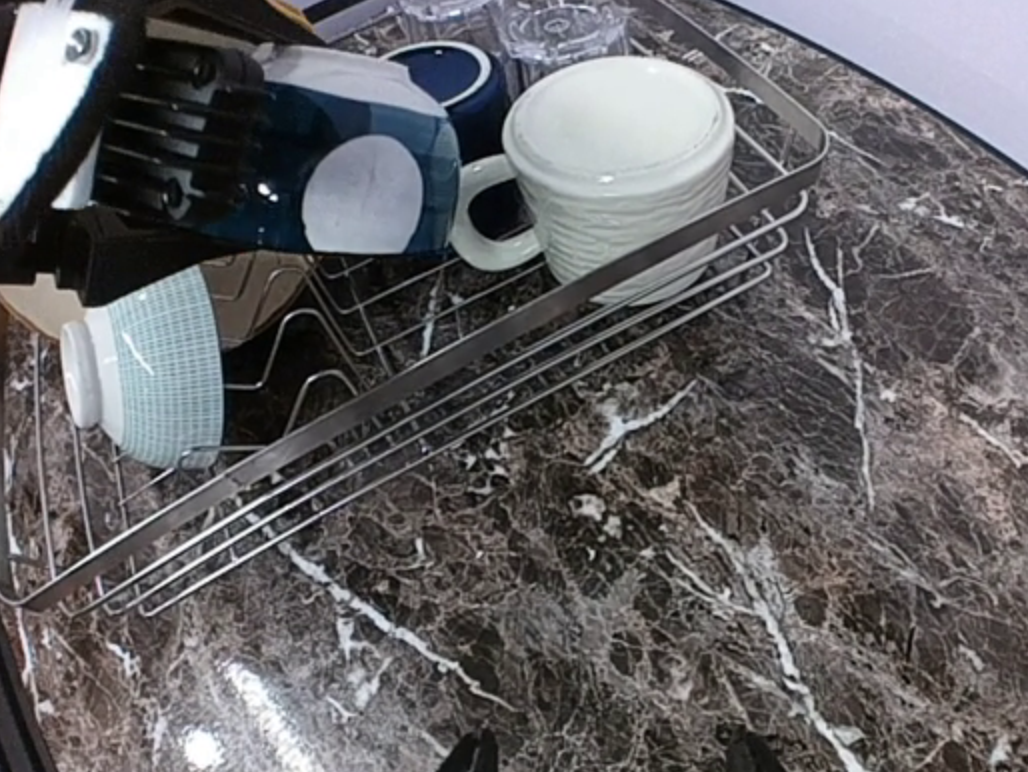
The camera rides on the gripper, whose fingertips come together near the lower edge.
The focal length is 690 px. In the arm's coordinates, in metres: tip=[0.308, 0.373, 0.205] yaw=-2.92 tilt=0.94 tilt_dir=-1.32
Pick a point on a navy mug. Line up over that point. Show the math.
Navy mug: at (453, 71)
Going straight down, the gripper lands at: (636, 757)
Gap right in the image: about -0.079 m
Gap up in the image: about 0.294 m
Image right, in the arm's axes = (cos(yaw), sin(yaw)) = (cos(-2.92), sin(-2.92)) = (-0.976, -0.220)
Image up, in the arm's axes = (-sin(yaw), cos(yaw)) = (0.220, -0.976)
Move = gap right * image right + gap up * image up = -0.079 * (-0.976, -0.220) + 0.294 * (0.220, -0.976) = (0.142, -0.270) m
New position = tip + move = (0.308, 0.373) + (0.142, -0.270) = (0.450, 0.103) m
Distance to move = sqrt(0.142^2 + (-0.270)^2) = 0.305 m
Lined up to begin with (within 0.02 m)? 0.305 >= 0.02, so no
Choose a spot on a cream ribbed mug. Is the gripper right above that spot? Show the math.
Cream ribbed mug: at (621, 141)
Going straight down, the gripper lands at: (636, 757)
Gap right in the image: about 0.002 m
Gap up in the image: about 0.226 m
Image right, in the arm's axes = (cos(yaw), sin(yaw)) = (cos(-2.92), sin(-2.92)) = (-0.976, -0.220)
Image up, in the arm's axes = (-sin(yaw), cos(yaw)) = (0.220, -0.976)
Move = gap right * image right + gap up * image up = 0.002 * (-0.976, -0.220) + 0.226 * (0.220, -0.976) = (0.048, -0.221) m
New position = tip + move = (0.308, 0.373) + (0.048, -0.221) = (0.356, 0.152) m
Distance to move = sqrt(0.048^2 + (-0.221)^2) = 0.226 m
Lined up (within 0.02 m)? 0.226 >= 0.02, so no
